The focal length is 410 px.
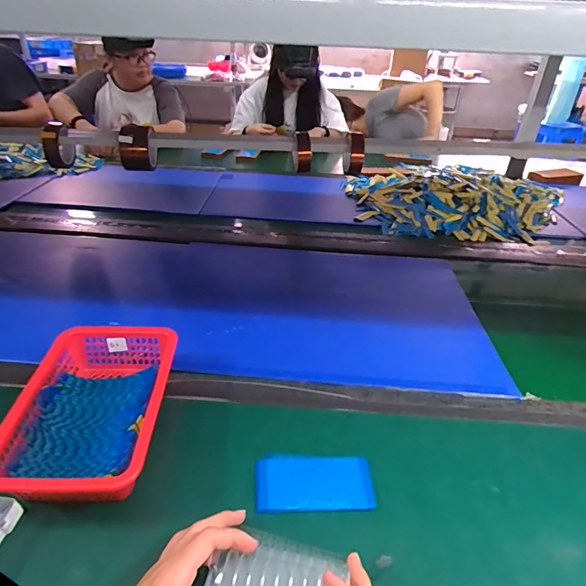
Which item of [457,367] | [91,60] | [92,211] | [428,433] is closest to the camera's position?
[428,433]

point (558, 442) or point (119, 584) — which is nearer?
point (119, 584)

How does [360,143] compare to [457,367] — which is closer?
[457,367]

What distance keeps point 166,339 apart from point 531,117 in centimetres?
124.3

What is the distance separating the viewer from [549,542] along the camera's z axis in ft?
1.402

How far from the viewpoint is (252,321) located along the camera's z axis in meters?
0.667

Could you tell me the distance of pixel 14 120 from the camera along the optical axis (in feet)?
4.001

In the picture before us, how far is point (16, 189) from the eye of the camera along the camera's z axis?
0.951m

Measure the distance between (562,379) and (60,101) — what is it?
4.766 feet

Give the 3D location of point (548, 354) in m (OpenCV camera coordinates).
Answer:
(0.412, 0.097, 0.680)

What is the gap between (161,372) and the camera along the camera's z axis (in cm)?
48.7

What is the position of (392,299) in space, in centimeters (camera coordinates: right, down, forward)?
(18.2, 1.1, 75.6)

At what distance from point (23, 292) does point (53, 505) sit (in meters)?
0.419

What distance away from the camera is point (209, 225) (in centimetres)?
92.1

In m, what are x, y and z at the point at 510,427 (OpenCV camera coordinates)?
(0.273, 0.168, 0.534)

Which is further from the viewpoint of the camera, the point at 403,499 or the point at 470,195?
the point at 470,195

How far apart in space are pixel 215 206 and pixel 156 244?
0.276 m

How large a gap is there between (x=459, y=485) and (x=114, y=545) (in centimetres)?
35.7

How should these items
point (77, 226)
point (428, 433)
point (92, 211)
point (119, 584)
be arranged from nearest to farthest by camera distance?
point (119, 584)
point (428, 433)
point (77, 226)
point (92, 211)

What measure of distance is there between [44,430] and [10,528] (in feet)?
0.286

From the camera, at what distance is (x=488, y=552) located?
41.4cm

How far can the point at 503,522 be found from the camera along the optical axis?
43.7cm

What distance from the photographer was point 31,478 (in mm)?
379
